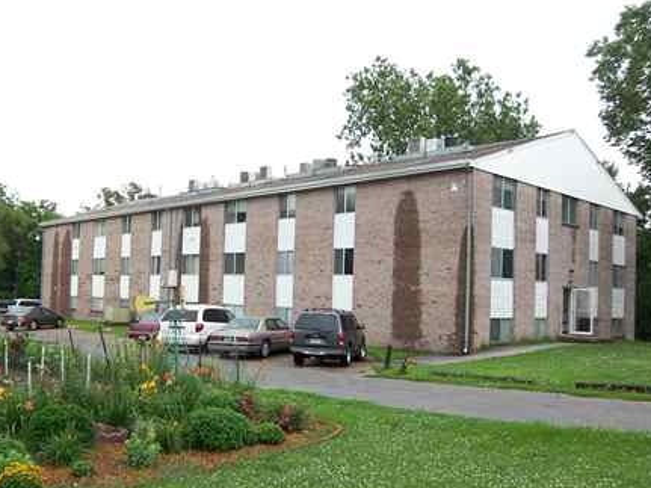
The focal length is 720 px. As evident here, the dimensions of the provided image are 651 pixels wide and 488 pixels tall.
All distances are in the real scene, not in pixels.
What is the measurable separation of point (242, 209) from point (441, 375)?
18.8 m

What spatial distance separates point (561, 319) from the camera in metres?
32.3

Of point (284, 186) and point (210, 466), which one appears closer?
point (210, 466)

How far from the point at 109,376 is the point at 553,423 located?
6.69 meters

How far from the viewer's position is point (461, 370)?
19.9 m

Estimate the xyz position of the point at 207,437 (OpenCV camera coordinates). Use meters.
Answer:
(-1.37, 2.24, 8.21)

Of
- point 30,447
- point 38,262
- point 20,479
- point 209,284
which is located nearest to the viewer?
point 20,479

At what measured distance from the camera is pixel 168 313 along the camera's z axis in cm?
2612

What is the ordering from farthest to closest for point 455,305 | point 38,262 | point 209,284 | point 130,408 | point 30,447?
1. point 38,262
2. point 209,284
3. point 455,305
4. point 130,408
5. point 30,447

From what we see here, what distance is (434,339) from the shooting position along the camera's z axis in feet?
86.3

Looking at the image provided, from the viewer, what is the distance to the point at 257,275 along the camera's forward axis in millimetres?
33937

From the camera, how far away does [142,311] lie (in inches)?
1564

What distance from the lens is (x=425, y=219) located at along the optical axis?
27.5 meters

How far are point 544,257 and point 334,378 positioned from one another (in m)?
15.7

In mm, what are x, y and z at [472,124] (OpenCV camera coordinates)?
(10667, -8708, 53357)

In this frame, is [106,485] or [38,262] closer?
[106,485]

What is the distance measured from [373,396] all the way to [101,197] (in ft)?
222

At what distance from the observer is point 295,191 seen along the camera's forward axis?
32.5 meters

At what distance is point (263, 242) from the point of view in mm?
33833

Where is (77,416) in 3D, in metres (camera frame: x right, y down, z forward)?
(-2.80, 1.95, 7.92)

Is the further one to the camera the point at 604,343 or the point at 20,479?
the point at 604,343

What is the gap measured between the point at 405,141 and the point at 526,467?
47.8m

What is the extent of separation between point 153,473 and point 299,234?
25.3 m
